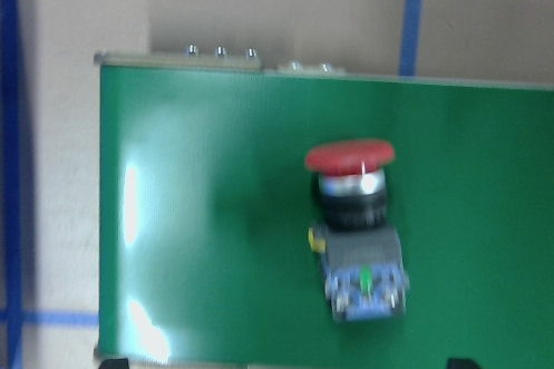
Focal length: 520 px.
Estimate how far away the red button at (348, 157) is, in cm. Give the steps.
True size ≈ 4.2 cm
Edges: (305, 162), (394, 153)
Apparent size = √((394 - 305)² + (162 - 153)²) = 89 px
Distance from the camera = focal length · true size / apparent size = 520 · 4.2 / 89 = 24.5 cm
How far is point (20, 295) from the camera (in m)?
0.335
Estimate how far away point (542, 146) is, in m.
0.248
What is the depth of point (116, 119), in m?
0.249
